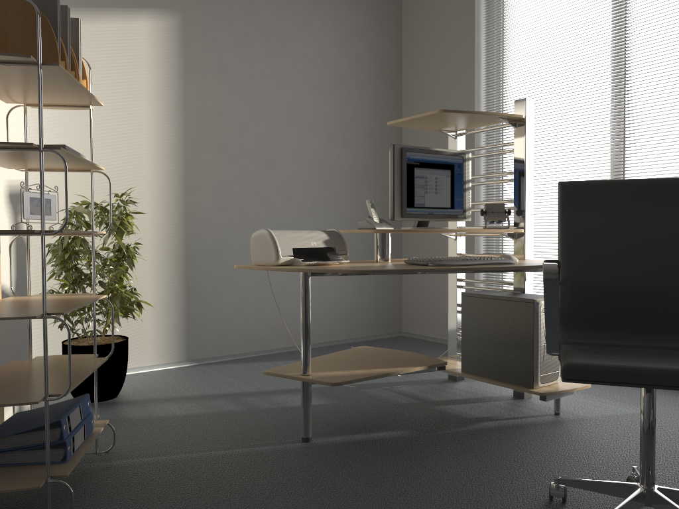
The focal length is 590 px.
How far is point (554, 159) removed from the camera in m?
3.94

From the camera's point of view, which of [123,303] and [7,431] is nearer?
[7,431]

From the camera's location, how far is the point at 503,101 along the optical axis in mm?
4401

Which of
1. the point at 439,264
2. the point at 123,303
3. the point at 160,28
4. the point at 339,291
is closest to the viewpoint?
the point at 439,264

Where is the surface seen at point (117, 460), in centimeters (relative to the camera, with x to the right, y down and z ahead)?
(-85, 79, 226)

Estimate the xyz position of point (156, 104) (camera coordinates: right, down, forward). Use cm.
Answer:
(-117, -97, 378)

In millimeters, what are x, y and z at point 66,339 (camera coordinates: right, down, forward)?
(-1621, 502, 3493)

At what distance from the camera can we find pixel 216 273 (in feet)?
13.3

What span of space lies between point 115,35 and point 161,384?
84.4 inches

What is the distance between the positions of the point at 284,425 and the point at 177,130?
2152 millimetres

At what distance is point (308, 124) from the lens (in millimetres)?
4472

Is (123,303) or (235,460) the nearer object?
(235,460)

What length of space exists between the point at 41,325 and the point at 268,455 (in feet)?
6.12

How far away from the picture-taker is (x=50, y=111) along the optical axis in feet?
11.2

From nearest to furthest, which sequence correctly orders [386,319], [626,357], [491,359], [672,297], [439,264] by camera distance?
1. [626,357]
2. [672,297]
3. [439,264]
4. [491,359]
5. [386,319]

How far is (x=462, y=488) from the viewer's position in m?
2.00

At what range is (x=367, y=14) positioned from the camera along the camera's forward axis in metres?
4.78

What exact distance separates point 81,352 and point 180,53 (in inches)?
80.5

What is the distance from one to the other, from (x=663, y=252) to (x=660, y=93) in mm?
2070

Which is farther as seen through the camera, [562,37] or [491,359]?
[562,37]

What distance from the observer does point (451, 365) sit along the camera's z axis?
3.26 meters

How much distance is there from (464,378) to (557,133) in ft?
6.01

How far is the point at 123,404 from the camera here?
302 cm
